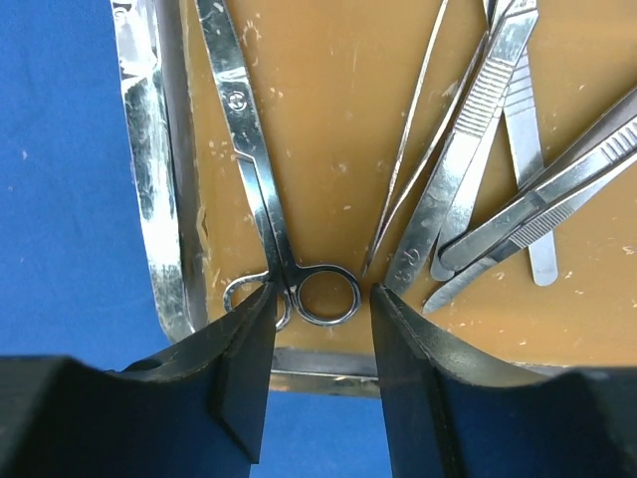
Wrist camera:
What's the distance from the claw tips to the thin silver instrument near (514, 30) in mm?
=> around 102 millimeters
